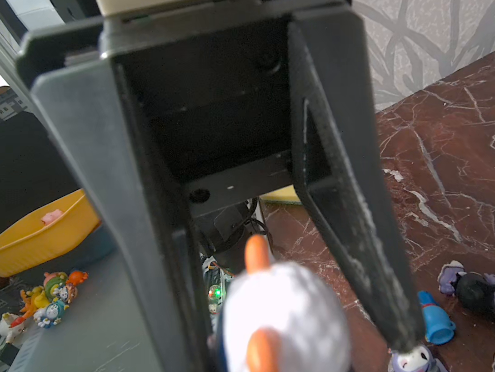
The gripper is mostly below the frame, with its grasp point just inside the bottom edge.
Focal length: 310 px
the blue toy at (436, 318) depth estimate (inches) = 11.6
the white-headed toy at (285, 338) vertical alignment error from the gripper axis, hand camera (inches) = up by 1.6
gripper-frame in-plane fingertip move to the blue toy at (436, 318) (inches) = right by 5.8 and down by 5.9
